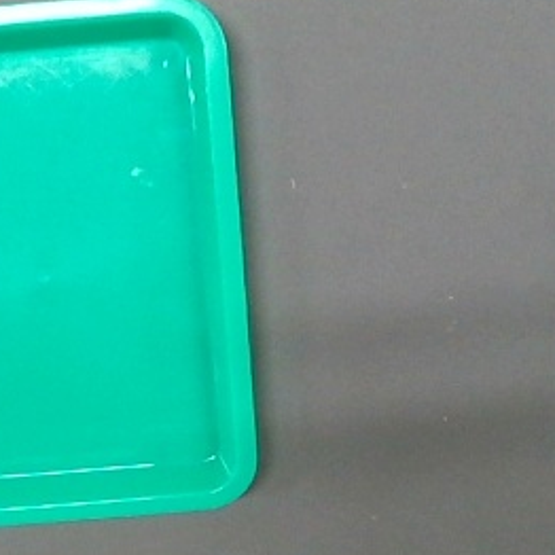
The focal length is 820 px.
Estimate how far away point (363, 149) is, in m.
0.526
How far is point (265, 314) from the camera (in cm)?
55.5
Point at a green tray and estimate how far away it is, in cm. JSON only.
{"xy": [20, 166], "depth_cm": 52.5}
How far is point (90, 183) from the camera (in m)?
0.529
